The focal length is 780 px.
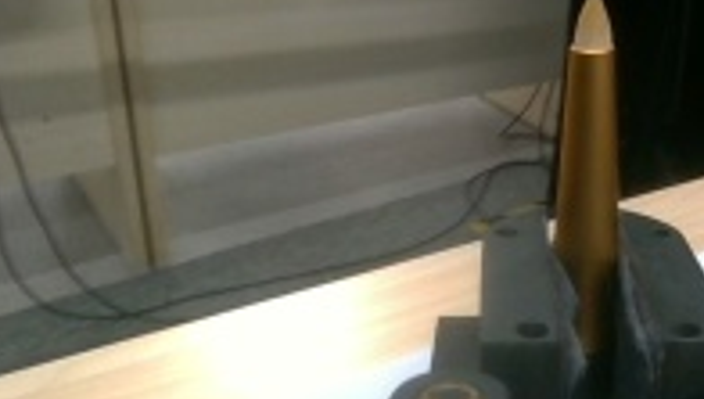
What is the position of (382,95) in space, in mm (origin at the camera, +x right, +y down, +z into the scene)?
(72, -225, 1708)

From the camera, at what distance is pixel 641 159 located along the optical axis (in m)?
1.568

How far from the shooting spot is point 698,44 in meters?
1.425

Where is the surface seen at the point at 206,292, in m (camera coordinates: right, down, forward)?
(-0.276, 0.185, 1.610)

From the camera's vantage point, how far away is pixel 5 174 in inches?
54.40

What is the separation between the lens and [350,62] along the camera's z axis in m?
1.635

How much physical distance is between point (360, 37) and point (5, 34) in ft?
2.063

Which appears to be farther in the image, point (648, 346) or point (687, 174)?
point (687, 174)

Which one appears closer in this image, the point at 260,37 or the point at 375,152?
the point at 260,37

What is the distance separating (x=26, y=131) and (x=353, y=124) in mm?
780

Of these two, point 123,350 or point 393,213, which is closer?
point 123,350

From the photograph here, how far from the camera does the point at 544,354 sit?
0.243ft

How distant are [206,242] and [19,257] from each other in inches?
13.71

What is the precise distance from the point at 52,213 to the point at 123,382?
119.6cm

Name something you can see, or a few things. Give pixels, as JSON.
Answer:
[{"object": "gold-tipped pencil-like stick", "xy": [587, 163]}]

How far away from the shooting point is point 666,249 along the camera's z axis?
9.1cm

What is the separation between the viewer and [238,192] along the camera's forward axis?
1.758m

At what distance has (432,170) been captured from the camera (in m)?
2.038
